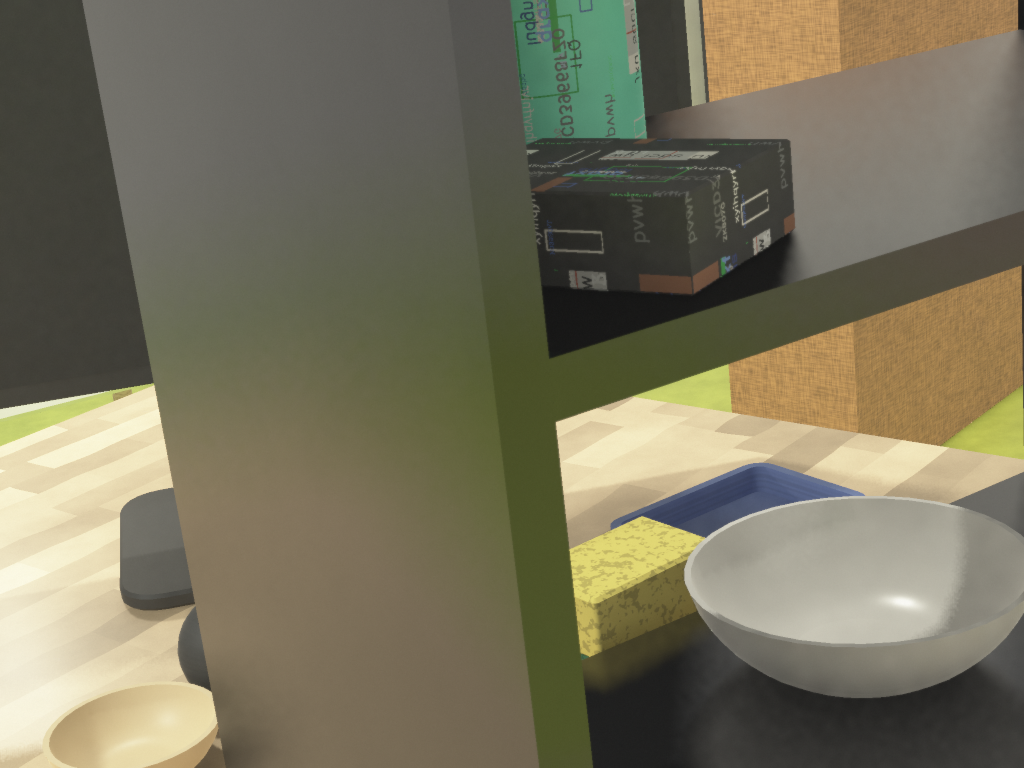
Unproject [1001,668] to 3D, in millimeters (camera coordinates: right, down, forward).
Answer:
(218, 127, 753)

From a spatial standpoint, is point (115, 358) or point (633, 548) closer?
point (633, 548)

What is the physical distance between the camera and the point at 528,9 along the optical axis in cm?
57.3

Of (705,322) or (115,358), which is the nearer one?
(705,322)

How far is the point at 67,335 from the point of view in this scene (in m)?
0.972

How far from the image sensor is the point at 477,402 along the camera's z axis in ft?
1.441

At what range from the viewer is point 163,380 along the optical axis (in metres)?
0.642

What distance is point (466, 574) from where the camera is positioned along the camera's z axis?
0.471 metres

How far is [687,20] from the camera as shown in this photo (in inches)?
158.22

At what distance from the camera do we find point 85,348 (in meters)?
0.976

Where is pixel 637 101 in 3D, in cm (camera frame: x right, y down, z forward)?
(4.5, -10.1, 60.6)

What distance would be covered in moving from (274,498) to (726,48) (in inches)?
76.76

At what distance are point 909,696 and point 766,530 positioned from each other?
0.119 meters

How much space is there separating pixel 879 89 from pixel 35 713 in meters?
0.511

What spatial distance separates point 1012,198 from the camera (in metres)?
0.545

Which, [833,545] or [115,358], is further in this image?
[115,358]

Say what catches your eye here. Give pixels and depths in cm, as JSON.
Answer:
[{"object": "box", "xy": [655, 209], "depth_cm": 47.5}]

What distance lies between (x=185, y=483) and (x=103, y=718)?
20.4cm
